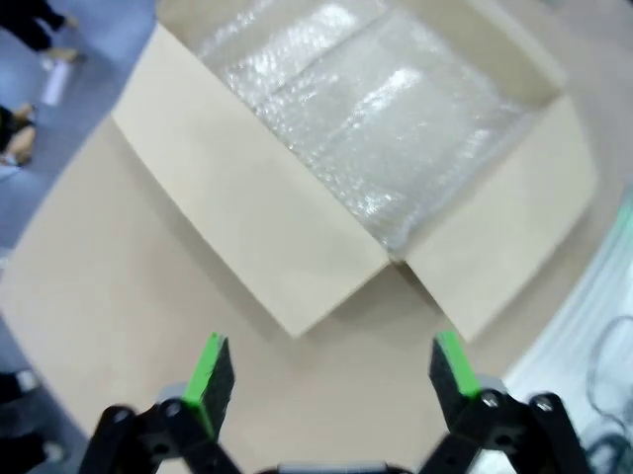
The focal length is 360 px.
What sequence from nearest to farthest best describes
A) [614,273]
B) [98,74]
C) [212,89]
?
1. [212,89]
2. [614,273]
3. [98,74]

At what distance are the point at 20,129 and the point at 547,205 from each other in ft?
7.007

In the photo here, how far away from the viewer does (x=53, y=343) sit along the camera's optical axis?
390 mm

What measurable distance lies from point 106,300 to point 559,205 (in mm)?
525

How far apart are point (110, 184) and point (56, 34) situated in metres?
2.077

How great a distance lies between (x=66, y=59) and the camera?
142.5cm

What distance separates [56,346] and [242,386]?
0.276 m

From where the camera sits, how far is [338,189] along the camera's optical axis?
37.3cm

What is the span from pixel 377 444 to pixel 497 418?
1.096 feet

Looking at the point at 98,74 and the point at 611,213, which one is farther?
the point at 98,74

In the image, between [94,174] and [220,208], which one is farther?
[94,174]

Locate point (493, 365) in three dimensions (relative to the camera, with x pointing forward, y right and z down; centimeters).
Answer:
(36.6, 20.6, 14.4)

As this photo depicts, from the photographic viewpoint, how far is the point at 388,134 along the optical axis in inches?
14.98

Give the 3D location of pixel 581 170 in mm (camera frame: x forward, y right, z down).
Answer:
(301, 280, -76)

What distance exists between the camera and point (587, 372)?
0.414 meters

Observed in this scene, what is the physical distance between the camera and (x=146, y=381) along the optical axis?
38.1cm

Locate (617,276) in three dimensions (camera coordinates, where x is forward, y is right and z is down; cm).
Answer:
(36.4, 41.2, 4.7)

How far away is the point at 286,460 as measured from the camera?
36.9cm

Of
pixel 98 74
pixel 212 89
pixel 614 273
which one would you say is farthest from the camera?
pixel 98 74

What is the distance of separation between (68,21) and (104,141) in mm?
1890

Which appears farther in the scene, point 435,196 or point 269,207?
point 435,196

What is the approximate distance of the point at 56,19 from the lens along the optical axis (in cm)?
129.3

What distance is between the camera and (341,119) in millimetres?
384
